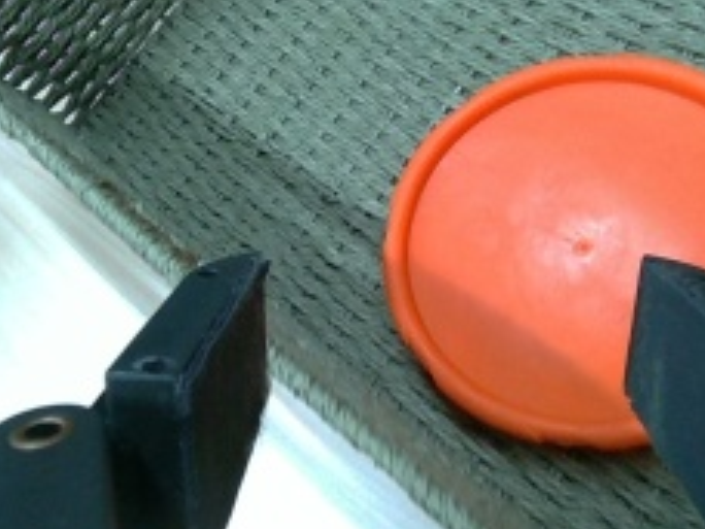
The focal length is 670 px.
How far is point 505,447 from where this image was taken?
24.3 cm

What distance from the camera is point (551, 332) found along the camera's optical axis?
9.22 inches

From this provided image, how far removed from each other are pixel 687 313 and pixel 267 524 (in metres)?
0.229

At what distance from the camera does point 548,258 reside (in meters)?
0.243

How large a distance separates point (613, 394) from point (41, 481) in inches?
7.70

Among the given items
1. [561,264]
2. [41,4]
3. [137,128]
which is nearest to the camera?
[561,264]

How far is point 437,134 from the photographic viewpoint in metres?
0.271

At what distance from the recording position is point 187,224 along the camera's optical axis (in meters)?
0.339

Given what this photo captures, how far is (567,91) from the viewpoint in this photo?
0.259 m

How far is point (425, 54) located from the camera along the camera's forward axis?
31.6 cm

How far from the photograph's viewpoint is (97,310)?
13.84 inches

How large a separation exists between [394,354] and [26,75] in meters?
0.242

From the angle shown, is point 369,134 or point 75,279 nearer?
point 369,134

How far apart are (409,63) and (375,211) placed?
0.077 meters

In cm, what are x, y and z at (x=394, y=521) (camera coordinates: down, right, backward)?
(9.7, 1.6, -25.5)

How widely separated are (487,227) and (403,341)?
0.058 m

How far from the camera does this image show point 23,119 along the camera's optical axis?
235 millimetres

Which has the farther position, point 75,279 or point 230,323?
point 75,279

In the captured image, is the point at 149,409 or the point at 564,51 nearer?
the point at 149,409

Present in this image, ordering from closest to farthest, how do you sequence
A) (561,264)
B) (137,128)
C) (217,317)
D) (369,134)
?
(217,317)
(561,264)
(369,134)
(137,128)

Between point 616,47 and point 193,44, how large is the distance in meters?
0.228

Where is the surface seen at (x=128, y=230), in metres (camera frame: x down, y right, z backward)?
(-0.010, -0.063, -0.193)

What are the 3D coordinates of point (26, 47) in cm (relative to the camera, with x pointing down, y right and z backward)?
(-11.0, -16.5, -34.4)
